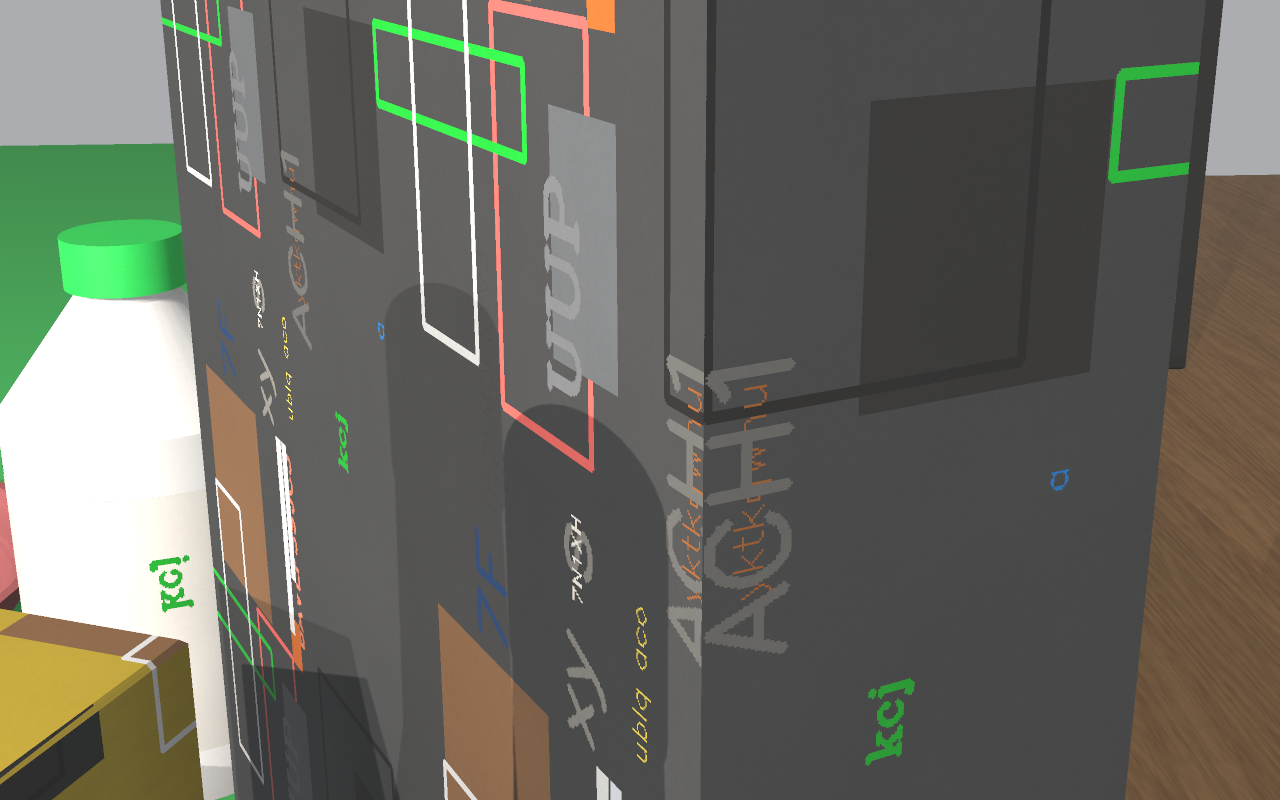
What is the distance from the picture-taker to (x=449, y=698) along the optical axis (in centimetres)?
21.4

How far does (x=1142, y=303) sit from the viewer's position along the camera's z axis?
163 mm

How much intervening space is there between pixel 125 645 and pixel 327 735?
61mm

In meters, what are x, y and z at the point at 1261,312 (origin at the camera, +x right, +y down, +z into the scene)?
(1.279, -0.180, 3.433)

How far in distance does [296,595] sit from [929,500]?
5.82 inches

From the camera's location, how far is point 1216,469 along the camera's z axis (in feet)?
8.469

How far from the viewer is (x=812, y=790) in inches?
6.33

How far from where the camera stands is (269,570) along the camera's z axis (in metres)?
0.291

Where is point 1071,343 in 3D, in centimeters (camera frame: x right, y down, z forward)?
(4.1, -0.5, 16.0)

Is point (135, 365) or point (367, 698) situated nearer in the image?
point (367, 698)

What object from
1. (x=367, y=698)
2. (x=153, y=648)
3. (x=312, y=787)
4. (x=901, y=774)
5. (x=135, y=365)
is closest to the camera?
(x=901, y=774)

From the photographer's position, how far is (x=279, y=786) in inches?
12.21

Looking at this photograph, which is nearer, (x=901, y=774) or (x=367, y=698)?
(x=901, y=774)

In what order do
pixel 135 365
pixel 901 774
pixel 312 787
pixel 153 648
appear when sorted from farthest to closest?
pixel 135 365 > pixel 312 787 > pixel 153 648 > pixel 901 774

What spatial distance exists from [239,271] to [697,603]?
0.499 feet

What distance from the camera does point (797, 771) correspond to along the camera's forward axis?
15.9 centimetres

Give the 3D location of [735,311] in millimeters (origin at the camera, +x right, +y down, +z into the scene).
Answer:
(8, -7, 141)

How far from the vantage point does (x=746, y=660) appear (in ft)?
0.500

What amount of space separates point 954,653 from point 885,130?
0.054 meters

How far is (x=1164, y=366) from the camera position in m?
0.167

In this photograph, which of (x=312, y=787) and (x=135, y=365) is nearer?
(x=312, y=787)

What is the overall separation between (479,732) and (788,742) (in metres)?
0.060

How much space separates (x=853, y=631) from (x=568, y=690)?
3.6 centimetres
